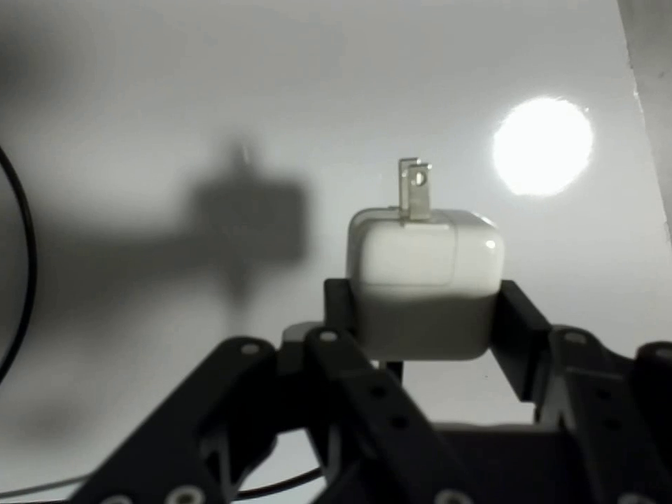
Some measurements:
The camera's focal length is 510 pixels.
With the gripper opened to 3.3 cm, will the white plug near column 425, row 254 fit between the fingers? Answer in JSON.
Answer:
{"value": false}
